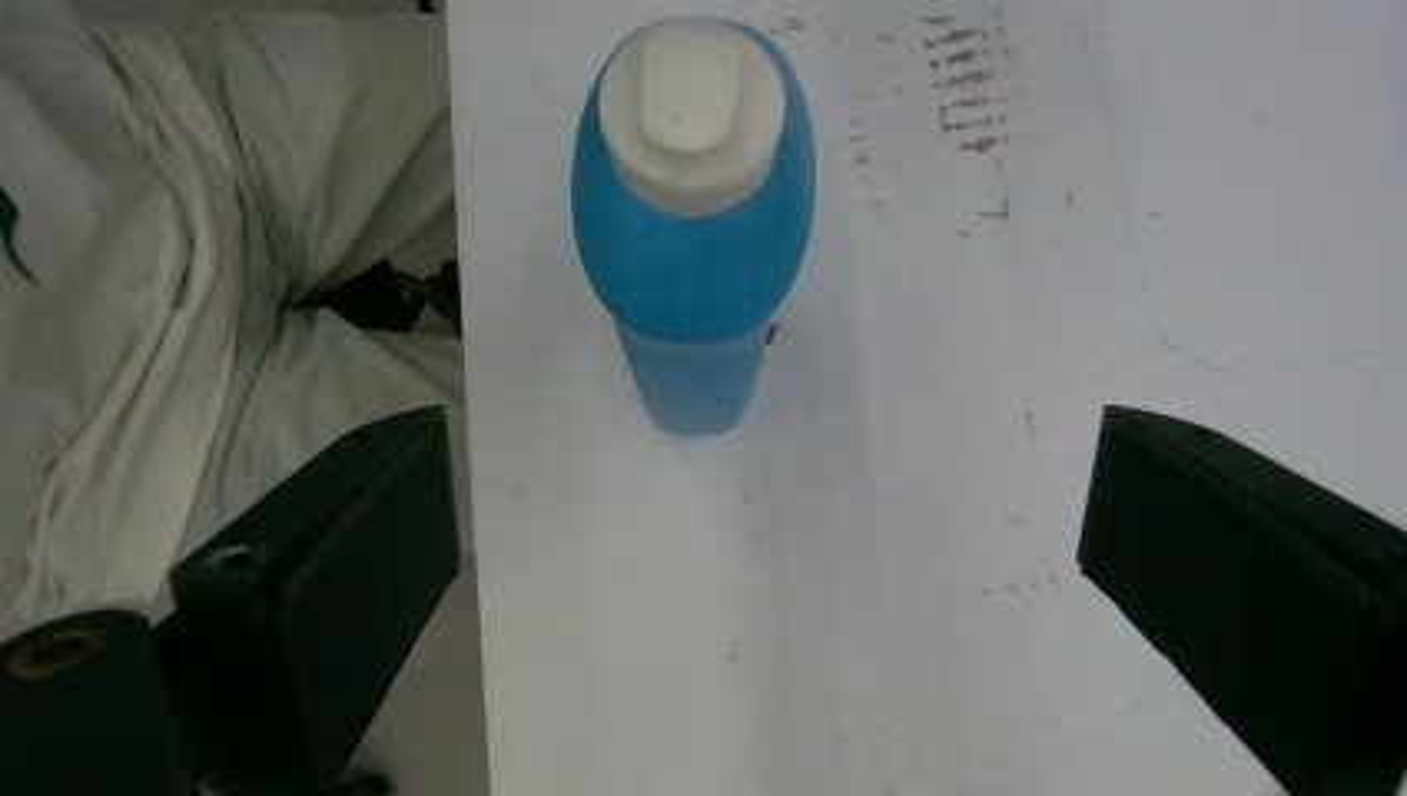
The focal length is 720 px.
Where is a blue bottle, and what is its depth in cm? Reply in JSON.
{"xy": [695, 150], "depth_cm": 11.6}
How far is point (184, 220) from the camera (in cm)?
41.5
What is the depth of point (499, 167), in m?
0.327
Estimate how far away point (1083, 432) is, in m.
0.305
